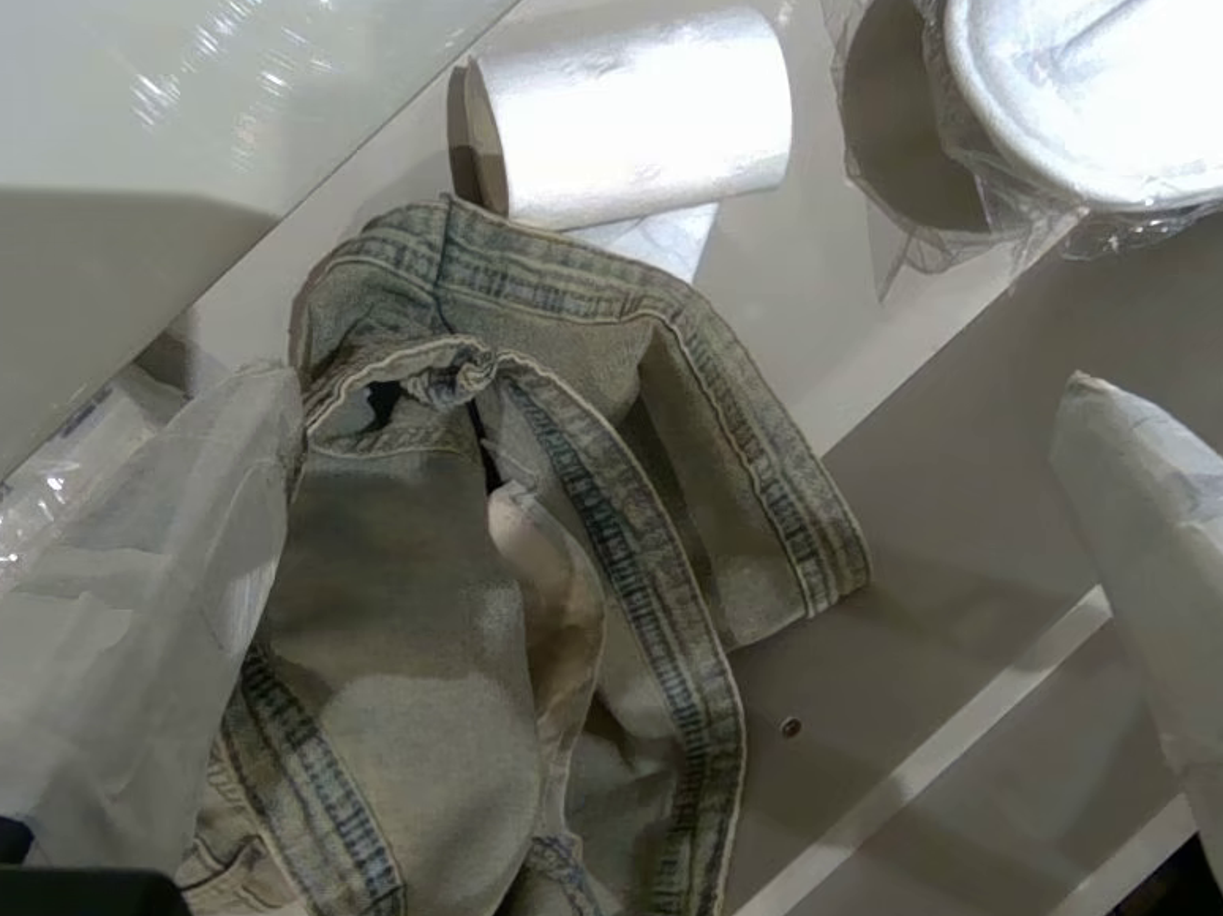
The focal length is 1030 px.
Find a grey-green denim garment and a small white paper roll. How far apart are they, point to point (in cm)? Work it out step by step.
Grey-green denim garment: pixel (503, 580), depth ≈ 31.5 cm
Small white paper roll: pixel (629, 122), depth ≈ 33.1 cm
Gap in the image plane ≈ 15.1 cm
Depth gap = 33.1 − 31.5 = 1.6 cm
Straight-line distance = √(gap in the image plane² + depth gap²) = √(15.1² + 1.6²) = 15.2 cm
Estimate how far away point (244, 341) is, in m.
0.36
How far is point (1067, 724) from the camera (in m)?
0.31
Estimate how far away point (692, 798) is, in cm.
35.9
